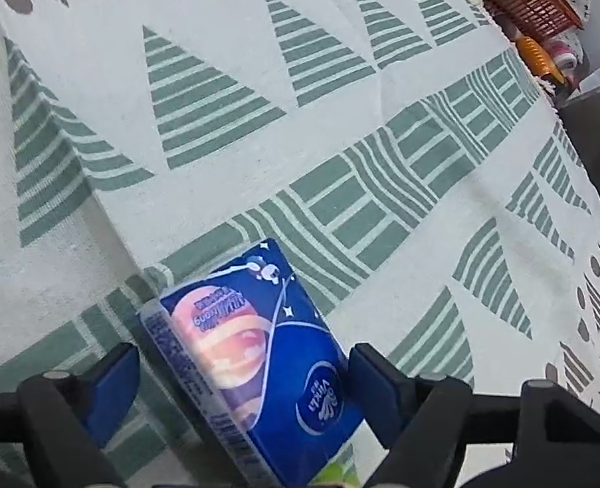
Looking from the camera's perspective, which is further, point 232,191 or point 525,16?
point 525,16

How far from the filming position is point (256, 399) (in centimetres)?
13.4

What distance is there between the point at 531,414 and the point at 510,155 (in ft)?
0.947

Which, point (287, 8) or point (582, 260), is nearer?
point (287, 8)

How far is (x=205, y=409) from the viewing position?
0.442 feet

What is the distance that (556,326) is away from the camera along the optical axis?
0.949 ft

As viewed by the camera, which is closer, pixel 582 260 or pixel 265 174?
pixel 265 174

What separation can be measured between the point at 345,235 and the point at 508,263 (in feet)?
0.402

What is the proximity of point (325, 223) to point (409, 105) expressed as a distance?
0.374ft

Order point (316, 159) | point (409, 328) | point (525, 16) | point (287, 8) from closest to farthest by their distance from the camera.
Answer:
point (409, 328) < point (316, 159) < point (287, 8) < point (525, 16)

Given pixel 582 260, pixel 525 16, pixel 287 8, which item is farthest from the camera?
pixel 525 16

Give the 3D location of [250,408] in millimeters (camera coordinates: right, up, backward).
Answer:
(-13, -46, -132)

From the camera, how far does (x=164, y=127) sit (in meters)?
0.198

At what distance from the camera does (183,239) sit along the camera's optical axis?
17.3cm

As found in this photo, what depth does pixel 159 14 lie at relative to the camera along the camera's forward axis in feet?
0.714

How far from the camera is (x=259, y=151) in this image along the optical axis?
0.219 meters

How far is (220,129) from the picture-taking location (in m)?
0.213

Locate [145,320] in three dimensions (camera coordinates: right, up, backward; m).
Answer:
(-0.045, -0.023, -0.138)

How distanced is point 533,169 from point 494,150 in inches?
1.92

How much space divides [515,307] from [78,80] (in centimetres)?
25.9

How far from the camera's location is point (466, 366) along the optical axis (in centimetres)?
22.3

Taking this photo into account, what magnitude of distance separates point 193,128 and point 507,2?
15.90 inches

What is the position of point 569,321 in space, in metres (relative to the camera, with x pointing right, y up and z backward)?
(0.184, -0.052, -0.298)
